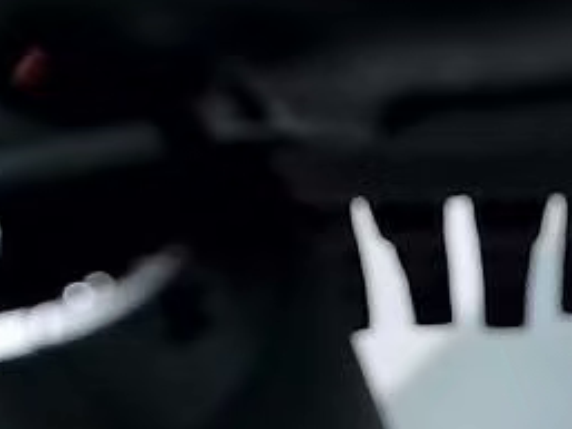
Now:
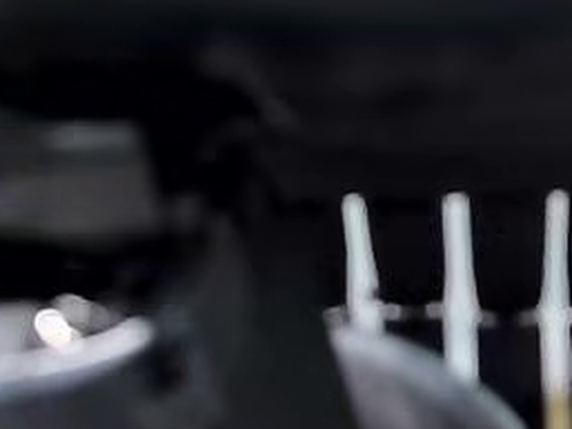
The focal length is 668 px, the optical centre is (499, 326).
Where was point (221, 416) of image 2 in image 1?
on the gripper
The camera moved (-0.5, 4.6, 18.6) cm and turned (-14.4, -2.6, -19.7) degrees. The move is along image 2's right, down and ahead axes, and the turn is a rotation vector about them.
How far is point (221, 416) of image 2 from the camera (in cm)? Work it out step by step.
Same point in image 1: it moves with the camera, so can't triangulate
Depth by eye: about 6.0 cm
